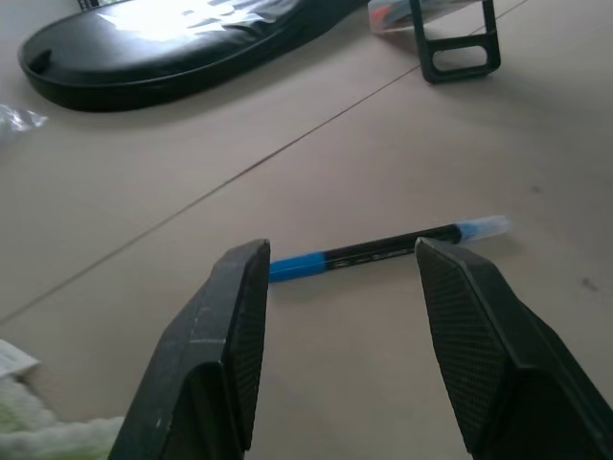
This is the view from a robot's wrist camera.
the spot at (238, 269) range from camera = 7.7 centimeters
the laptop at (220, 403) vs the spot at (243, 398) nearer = laptop not visible
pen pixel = (383, 250)
